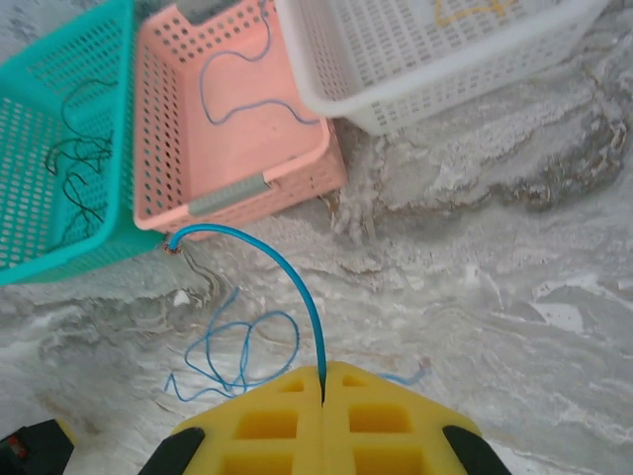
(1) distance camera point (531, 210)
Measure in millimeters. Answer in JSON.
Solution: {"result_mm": 320}
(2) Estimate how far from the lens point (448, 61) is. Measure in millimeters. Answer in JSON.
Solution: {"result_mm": 272}
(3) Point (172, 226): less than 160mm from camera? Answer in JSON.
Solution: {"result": false}
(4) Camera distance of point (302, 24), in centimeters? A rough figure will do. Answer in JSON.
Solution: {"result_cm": 36}
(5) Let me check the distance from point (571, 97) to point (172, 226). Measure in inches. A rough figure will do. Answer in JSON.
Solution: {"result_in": 15}
